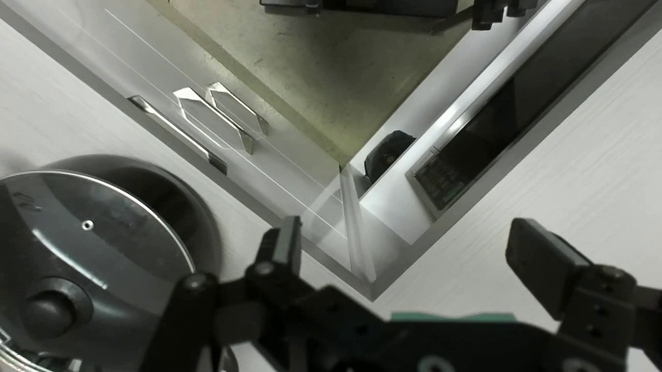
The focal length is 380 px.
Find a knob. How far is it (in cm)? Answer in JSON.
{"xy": [49, 310], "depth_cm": 32.3}
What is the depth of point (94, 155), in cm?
39.5
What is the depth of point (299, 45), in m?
1.208
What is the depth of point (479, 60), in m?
1.120
